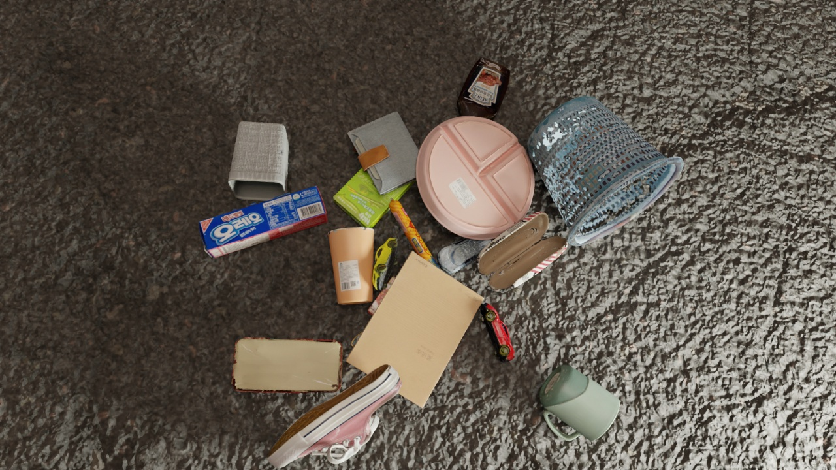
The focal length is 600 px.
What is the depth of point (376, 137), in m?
1.038
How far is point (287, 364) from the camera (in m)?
0.915
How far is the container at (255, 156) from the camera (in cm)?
103.2
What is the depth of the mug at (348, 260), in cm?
100.9
